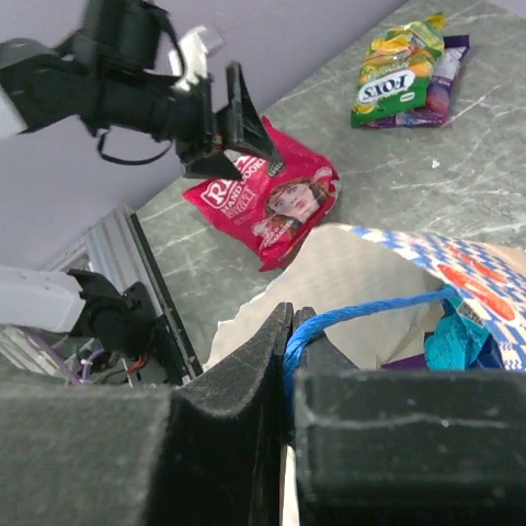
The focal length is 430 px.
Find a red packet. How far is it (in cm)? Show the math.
Location: (269, 208)
Edges: (228, 233), (308, 148)
Apparent size = √((308 − 228)² + (233 − 148)²) = 117 px
True size ≈ 17.8 cm
Distance from the camera = focal length × true size / apparent size = 430 × 17.8 / 117 = 65.4 cm
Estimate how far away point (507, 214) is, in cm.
53.4
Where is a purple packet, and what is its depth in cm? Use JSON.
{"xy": [432, 114], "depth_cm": 61.4}
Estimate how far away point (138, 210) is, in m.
0.79
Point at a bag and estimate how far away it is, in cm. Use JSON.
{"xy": [388, 336], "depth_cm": 49.2}
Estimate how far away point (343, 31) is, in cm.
79.3
